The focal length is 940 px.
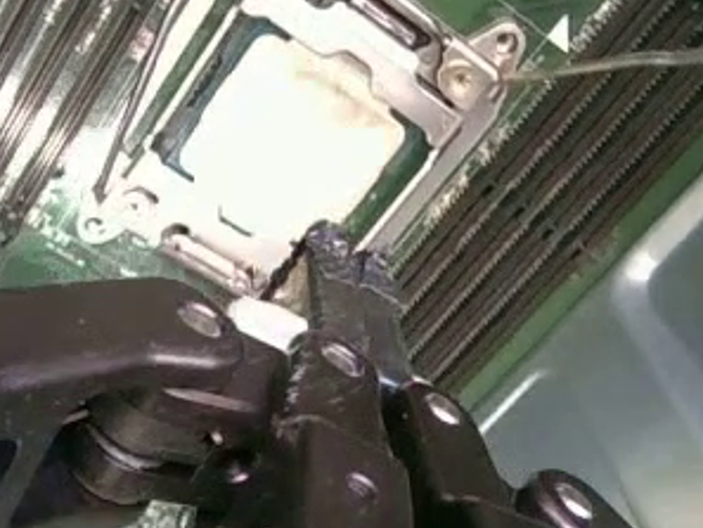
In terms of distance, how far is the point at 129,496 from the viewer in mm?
104

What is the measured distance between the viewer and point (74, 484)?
0.103 meters

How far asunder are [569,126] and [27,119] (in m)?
0.131

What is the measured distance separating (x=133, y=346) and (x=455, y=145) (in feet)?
0.490

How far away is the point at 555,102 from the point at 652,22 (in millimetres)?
27

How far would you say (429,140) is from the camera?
0.750 feet

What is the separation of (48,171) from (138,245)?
0.097 ft

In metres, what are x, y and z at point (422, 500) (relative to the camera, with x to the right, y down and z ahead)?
(0.008, 0.027, 0.107)

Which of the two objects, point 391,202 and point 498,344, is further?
point 498,344

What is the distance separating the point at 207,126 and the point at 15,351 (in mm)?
139

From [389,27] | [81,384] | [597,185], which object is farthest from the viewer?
[597,185]

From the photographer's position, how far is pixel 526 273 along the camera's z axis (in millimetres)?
253

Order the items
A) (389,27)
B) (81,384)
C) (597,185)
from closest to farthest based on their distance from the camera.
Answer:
(81,384)
(389,27)
(597,185)

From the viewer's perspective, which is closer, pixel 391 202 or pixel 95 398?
pixel 95 398

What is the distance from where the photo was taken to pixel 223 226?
0.233 m

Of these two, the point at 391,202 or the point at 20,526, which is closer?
the point at 20,526

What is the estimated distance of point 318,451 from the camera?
3.71 inches

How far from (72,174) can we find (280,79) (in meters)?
0.057

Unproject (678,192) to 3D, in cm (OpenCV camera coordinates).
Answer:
(8.3, -1.8, 24.9)

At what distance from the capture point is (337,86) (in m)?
0.221

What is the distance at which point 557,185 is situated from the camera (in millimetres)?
243

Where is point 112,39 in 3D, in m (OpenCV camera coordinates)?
(-0.055, -0.051, 0.216)

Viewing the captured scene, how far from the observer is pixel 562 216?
24.7 cm
